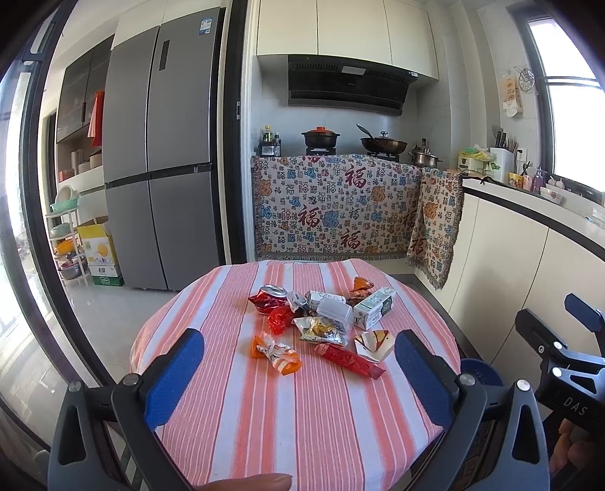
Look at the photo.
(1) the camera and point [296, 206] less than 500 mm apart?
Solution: No.
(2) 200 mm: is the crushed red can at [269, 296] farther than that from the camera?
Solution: Yes.
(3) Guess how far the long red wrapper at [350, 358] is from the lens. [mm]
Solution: Approximately 350 mm.
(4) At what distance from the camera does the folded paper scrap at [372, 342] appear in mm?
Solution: Approximately 404 mm.
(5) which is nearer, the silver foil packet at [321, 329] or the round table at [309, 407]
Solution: The round table.
